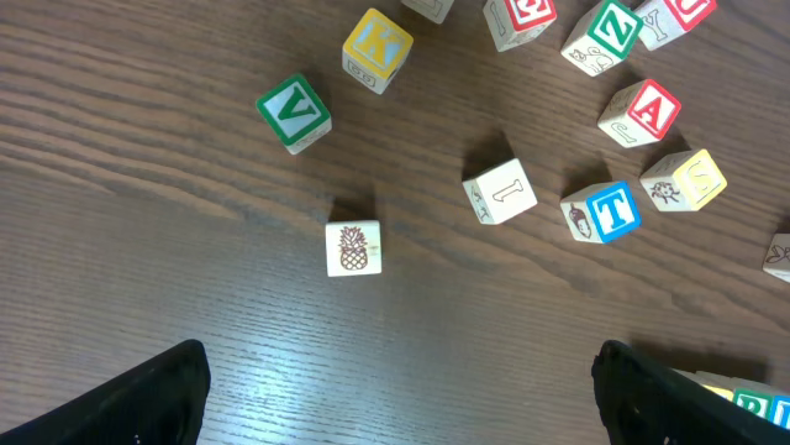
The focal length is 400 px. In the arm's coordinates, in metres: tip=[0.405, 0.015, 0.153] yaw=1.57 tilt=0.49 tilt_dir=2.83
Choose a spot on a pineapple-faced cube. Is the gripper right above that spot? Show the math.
Pineapple-faced cube: at (354, 247)
Where the gripper would land: (354, 279)
Offset right in the image ≈ -0.002 m
Offset up in the image ≈ 0.022 m
Image right, in the arm's axes = (cos(yaw), sin(yaw)) = (cos(1.57), sin(1.57)) = (0.001, 1.000)
Image up, in the arm's axes = (-sin(yaw), cos(yaw)) = (-1.000, 0.001)
Move = offset right × image right + offset up × image up = -0.002 × (0.001, 1.000) + 0.022 × (-1.000, 0.001) = (-0.022, -0.002) m
Target = tip + move = (0.405, 0.015) + (-0.022, -0.002) = (0.383, 0.013) m
Length of the move = √((-0.022)² + (-0.002)²) = 0.022 m
Lined up (within 0.02 m)? 0.022 ≥ 0.02, so no
